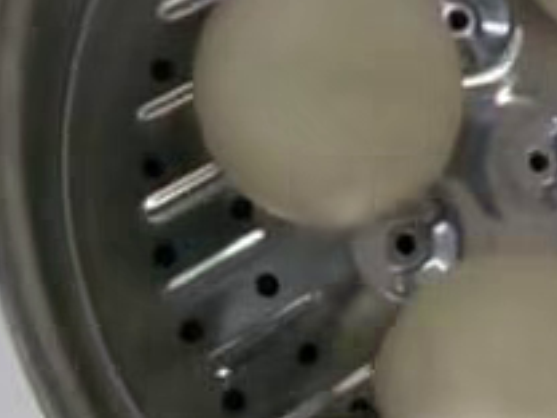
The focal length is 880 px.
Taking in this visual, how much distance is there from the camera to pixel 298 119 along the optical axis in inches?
8.90

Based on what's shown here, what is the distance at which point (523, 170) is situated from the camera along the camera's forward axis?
271 millimetres

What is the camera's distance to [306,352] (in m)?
0.26

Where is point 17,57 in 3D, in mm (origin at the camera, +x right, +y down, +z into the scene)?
(-54, -32, 203)

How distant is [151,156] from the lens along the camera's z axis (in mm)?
265

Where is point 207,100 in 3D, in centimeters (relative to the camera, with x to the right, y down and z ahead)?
(-1.7, -2.8, 23.9)

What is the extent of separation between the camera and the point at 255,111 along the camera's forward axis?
0.752 ft

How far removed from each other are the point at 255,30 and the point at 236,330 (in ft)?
0.28

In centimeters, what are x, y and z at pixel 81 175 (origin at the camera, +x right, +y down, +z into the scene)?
(-5.0, -0.9, 24.7)

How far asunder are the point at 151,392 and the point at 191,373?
0.059 ft

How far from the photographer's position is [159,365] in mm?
260

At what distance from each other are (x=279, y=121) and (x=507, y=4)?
9.9 cm

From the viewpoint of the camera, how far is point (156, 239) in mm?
261

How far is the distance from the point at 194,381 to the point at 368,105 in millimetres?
93

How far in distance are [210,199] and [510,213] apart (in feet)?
0.30

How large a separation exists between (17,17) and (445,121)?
107mm

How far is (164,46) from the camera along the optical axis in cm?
26.8

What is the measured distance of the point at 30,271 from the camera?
7.77 inches
